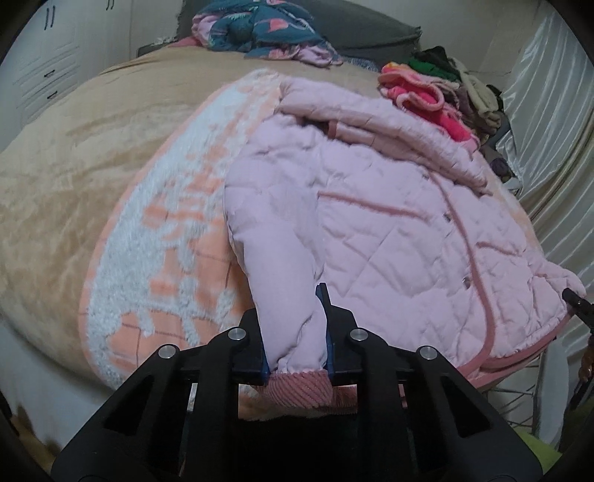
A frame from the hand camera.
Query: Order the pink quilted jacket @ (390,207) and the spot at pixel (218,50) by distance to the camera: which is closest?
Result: pink quilted jacket @ (390,207)
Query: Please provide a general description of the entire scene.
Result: A pink quilted jacket is spread out on a bed covered with a beige blanket, and a black gripper is at its sleeve cuff. Piles of colourful fabric lie farther back on the bed. White cabinetry stands on the left, and a shiny pale curtain hangs on the right.
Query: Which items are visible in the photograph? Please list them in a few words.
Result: Jacket, bed, blanket, folded fabrics, curtain, cabinets, grippers
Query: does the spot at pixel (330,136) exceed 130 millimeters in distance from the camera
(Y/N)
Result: Y
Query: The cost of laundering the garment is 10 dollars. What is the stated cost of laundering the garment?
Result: 10 dollars
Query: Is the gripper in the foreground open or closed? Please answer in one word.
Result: Open
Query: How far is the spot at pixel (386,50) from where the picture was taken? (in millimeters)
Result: 1384
